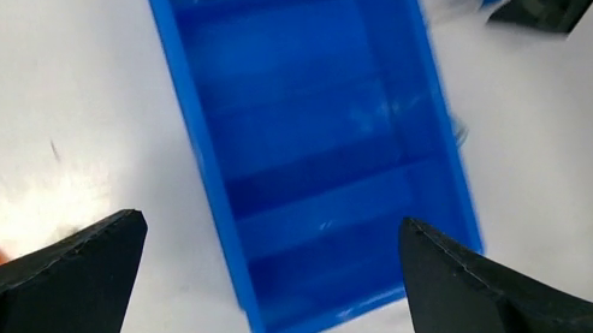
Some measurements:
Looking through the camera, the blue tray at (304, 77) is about 42 centimetres away.
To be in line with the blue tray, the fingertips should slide 2 centimetres to the right.
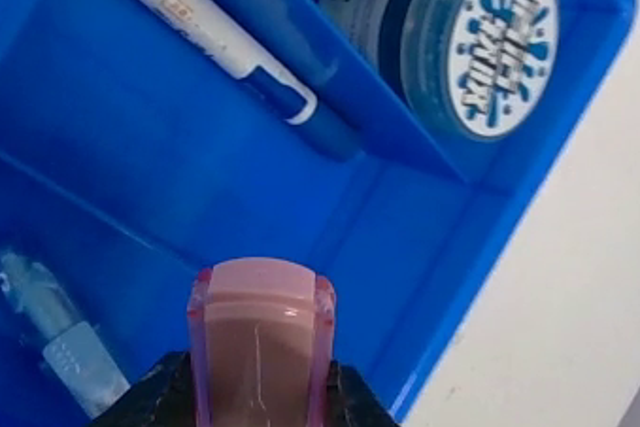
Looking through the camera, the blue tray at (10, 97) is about 23 centimetres away.
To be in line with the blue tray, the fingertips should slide 8 centimetres to the left.
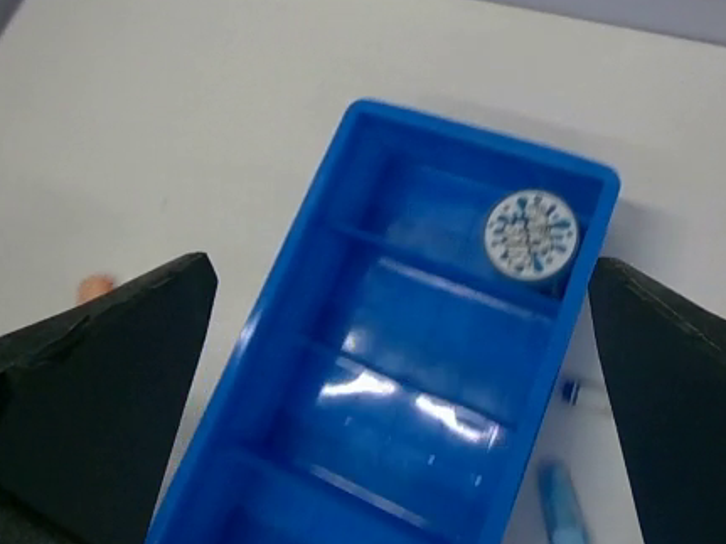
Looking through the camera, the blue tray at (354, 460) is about 46 centimetres away.
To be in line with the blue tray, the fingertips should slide 4 centimetres to the left.
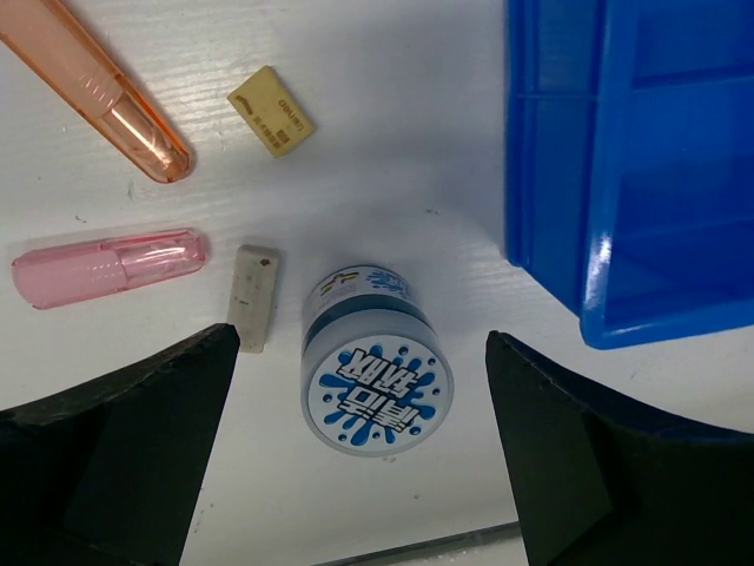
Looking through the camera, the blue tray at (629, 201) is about 25 centimetres away.
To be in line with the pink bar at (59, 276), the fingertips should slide 14 centimetres to the left.
